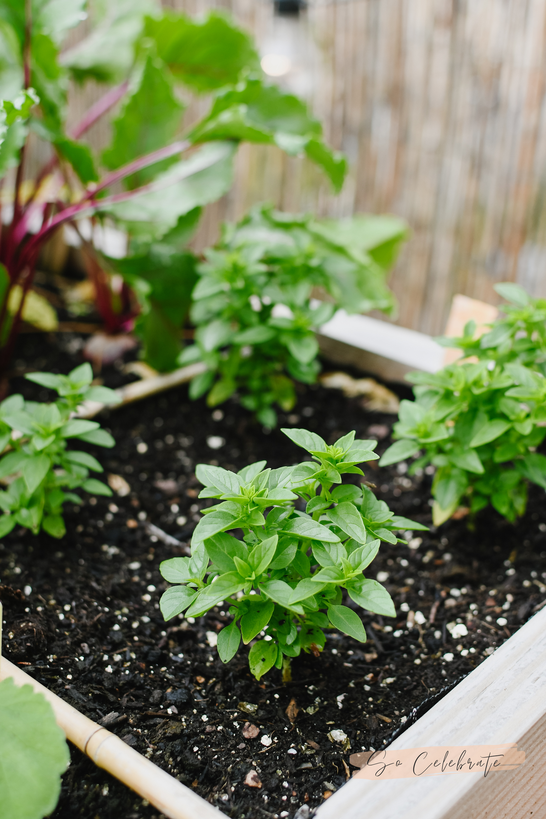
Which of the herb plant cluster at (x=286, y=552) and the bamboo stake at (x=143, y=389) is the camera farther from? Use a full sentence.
Of the herb plant cluster at (x=286, y=552) and the bamboo stake at (x=143, y=389), the one with the larger depth is the bamboo stake.

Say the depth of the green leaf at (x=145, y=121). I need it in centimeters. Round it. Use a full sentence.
The green leaf at (x=145, y=121) lies at roughly 90 centimeters from the camera.

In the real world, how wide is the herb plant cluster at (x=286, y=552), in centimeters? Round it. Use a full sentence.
The physical width of the herb plant cluster at (x=286, y=552) comes out to 15 centimeters.

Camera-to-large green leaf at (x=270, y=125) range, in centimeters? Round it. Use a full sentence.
In this image, the depth of the large green leaf at (x=270, y=125) is roughly 86 centimeters.

